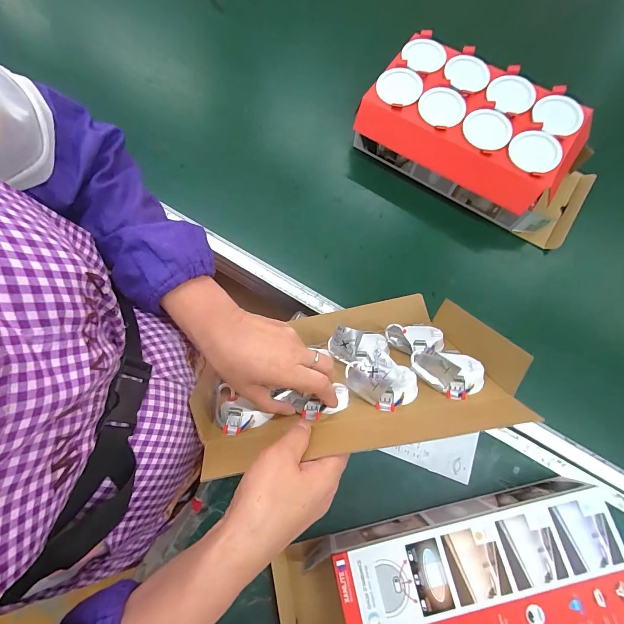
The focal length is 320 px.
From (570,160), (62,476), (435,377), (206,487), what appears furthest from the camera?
(570,160)

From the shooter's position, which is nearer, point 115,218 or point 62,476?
point 62,476

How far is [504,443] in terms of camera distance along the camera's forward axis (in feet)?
1.47

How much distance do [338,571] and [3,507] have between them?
325 mm

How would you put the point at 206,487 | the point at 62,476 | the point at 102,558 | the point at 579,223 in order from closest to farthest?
the point at 62,476 < the point at 102,558 < the point at 206,487 < the point at 579,223

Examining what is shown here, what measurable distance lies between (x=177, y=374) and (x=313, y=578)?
32.9 cm

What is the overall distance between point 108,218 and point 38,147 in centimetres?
6.7

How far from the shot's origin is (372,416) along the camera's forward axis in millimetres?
322

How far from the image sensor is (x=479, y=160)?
0.49m

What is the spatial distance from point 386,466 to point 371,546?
0.319ft

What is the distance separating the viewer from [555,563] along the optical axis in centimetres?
35.5

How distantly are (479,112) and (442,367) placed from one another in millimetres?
427

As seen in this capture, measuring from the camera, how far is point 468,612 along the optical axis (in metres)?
0.34

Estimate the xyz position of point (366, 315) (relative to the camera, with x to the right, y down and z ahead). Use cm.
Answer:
(8.3, 0.5, 48.7)

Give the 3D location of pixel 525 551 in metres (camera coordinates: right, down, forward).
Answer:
(0.237, 0.265, 0.358)

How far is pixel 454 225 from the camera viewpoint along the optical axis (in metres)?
0.58

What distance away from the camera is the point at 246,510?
210 millimetres

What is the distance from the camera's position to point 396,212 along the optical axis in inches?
22.50

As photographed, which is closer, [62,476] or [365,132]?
[62,476]

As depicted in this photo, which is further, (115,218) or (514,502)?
(514,502)

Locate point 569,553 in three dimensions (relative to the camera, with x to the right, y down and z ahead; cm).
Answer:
(28.6, 26.8, 35.8)

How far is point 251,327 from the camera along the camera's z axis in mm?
295

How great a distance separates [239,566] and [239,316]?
185 millimetres
